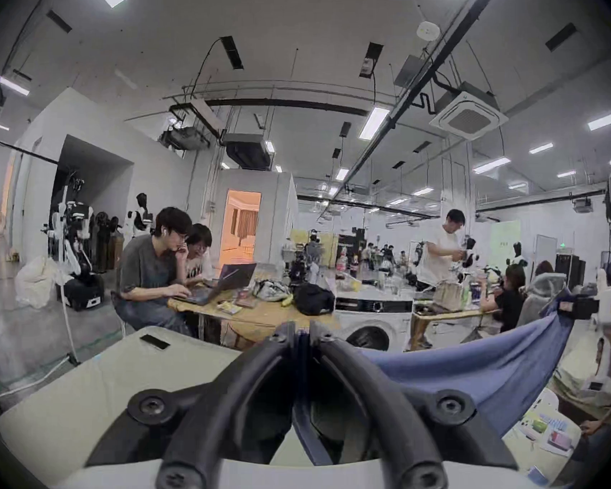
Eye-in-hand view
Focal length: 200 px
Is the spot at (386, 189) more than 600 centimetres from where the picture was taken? Yes
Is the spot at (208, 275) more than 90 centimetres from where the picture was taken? Yes
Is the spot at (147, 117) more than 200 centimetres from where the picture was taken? Yes
